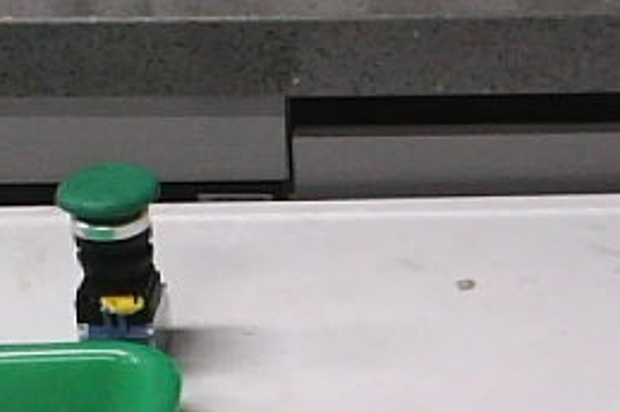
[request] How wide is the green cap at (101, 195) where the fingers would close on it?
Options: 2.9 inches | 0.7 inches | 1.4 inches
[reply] 1.4 inches
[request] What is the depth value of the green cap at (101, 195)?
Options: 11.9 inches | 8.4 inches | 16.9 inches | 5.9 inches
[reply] 16.9 inches
